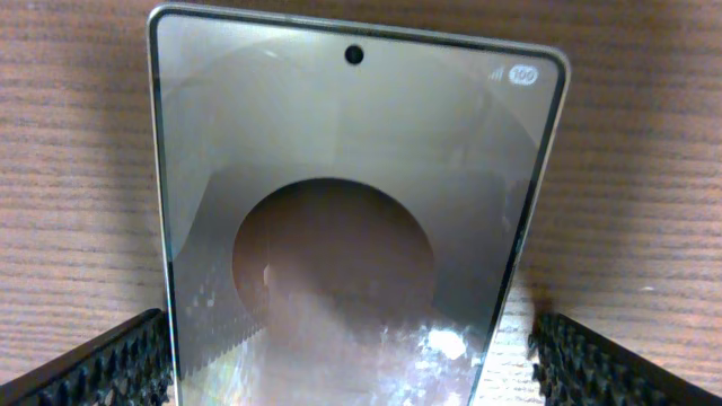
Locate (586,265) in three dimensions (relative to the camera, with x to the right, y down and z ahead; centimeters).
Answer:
(5.3, 1.5, 8.7)

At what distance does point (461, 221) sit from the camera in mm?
80

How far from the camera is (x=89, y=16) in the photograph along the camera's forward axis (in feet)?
0.24

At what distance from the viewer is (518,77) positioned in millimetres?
70

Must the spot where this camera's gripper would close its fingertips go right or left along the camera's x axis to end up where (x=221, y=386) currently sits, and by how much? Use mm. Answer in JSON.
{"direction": "left", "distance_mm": 37}

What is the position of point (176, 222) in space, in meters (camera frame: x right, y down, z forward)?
(-0.042, 0.004, 0.082)

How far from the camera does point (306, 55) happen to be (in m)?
0.07

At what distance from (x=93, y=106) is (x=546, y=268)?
0.11 meters

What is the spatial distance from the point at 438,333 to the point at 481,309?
0.01 meters

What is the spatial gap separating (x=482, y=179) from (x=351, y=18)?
0.137ft

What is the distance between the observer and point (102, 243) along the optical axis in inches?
3.52

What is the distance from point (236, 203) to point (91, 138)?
36 millimetres

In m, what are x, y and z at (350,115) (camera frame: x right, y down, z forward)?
(-0.003, -0.017, 0.072)

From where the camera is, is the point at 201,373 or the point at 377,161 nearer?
the point at 377,161

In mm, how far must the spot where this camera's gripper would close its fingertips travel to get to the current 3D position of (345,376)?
13

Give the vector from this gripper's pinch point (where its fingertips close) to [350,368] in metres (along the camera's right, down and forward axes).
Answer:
(-0.003, 0.009, 0.000)

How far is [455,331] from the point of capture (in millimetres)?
90

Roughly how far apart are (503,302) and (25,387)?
9.4 centimetres

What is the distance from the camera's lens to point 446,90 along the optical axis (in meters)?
0.07

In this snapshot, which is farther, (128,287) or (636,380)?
(128,287)

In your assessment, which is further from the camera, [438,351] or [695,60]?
[438,351]

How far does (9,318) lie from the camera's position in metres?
0.10

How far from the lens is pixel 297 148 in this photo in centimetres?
7.5

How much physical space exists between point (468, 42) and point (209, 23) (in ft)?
0.16
